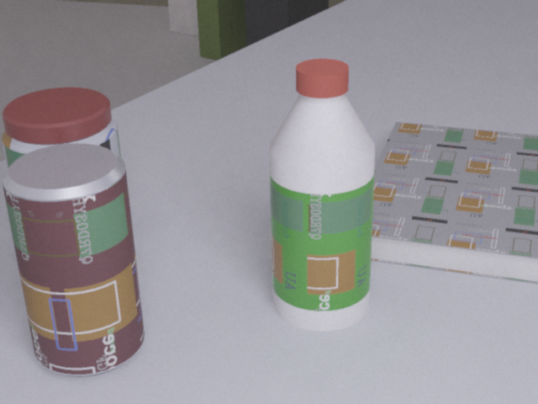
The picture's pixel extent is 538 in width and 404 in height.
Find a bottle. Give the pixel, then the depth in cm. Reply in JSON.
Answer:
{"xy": [321, 204], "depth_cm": 49.0}

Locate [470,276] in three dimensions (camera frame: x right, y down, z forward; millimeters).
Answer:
(136, 50, 582)

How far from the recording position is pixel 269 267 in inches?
23.57

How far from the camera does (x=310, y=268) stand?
0.512m

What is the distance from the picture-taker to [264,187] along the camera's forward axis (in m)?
0.707

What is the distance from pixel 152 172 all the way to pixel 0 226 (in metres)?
0.138

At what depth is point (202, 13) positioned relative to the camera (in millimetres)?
3068

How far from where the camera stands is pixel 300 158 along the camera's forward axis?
0.483m

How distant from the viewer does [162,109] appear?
2.835ft

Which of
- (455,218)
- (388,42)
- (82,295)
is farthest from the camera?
(388,42)

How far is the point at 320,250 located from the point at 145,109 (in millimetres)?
411

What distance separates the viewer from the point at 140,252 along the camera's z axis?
0.621 meters

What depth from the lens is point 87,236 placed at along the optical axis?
45.4cm

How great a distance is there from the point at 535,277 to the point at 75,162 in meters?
0.309

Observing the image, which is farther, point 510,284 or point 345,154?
point 510,284

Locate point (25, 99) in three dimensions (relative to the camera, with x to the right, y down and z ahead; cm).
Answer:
(-17.2, -7.2, 60.7)

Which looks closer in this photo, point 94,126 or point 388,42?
point 94,126

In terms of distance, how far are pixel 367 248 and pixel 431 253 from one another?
0.273ft
